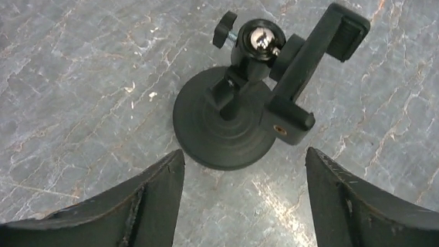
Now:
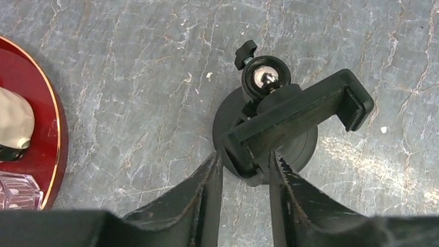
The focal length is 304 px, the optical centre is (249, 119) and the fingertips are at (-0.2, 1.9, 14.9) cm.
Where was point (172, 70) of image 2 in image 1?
[118, 72]
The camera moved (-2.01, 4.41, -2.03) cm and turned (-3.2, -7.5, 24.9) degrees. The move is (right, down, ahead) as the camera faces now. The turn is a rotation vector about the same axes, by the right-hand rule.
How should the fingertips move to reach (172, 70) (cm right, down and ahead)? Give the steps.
In image 1: (118, 72)
Lens distortion: small
Corrected for the turn = (118, 72) rotated by (3.2, 7.5, -24.9) degrees = (151, 107)
Disparity in y = 107 − 70 = 37 px
Pixels from centre = 107 − 119 = -12 px
Depth = (focal length × move down − pixels from centre × move ahead) ÷ disparity = (304 × 4.41 − (-12) × (-2.03)) ÷ 37 = (1340.64 − 24.36) ÷ 37 = 1316.28 ÷ 37 = 35.6 cm
Right of the camera = (x − centre x) × depth ÷ focal length = (172 − 249) × 35.6 ÷ 304 = -9.0 cm
Down from the camera = (y − centre y) × depth ÷ focal length = (70 − 119) × 35.6 ÷ 304 = -5.7 cm
From the fingertips = (right, down, depth) − fingertips = (-9.0, -5.7, 35.6) − (-0.2, 1.9, 14.9) = (-8.8, -7.6, 20.7) cm
Between the fingers? no
